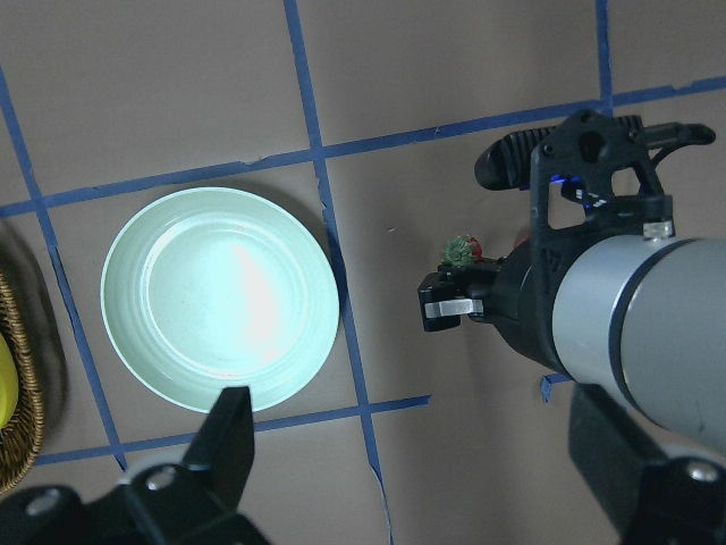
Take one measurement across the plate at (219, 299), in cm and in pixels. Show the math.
Real size ≈ 19.7 cm
Edges: (100, 300), (338, 300)
Apparent size = 338 − 100 = 238 px
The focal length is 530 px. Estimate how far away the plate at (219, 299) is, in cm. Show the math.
Distance = focal length × real size / apparent size = 530 × 19.7 / 238 = 43.9 cm
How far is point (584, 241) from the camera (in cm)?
24.2
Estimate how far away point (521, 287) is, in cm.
26.4
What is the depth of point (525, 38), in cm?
41.4
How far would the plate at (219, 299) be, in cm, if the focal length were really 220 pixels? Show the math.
Distance = focal length × real size / apparent size = 220 × 19.7 / 238 = 18.2 cm
